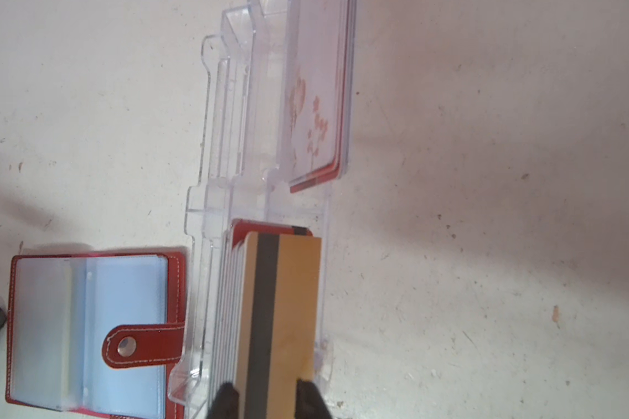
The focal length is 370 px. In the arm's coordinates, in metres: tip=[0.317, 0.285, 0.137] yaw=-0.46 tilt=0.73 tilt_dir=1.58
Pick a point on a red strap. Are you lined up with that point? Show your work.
Red strap: pixel (159, 339)
Going straight down, the gripper lands at: (340, 325)
Error right in the picture ~ -0.099 m
Error up in the picture ~ -0.008 m
Picture right, in the arm's axes = (cos(yaw), sin(yaw)) = (cos(-0.46), sin(-0.46)) = (0.896, -0.444)
Picture up, in the arm's axes = (-sin(yaw), cos(yaw)) = (0.444, 0.896)
Move = error right * picture right + error up * picture up = -0.099 * (0.896, -0.444) + (-0.008) * (0.444, 0.896) = (-0.092, 0.037) m
New position = tip + move = (0.317, 0.285) + (-0.092, 0.037) = (0.225, 0.322) m
Distance to move = sqrt((-0.092)**2 + 0.037**2) = 0.099 m
Lined up (within 0.02 m)? 0.099 >= 0.02, so no
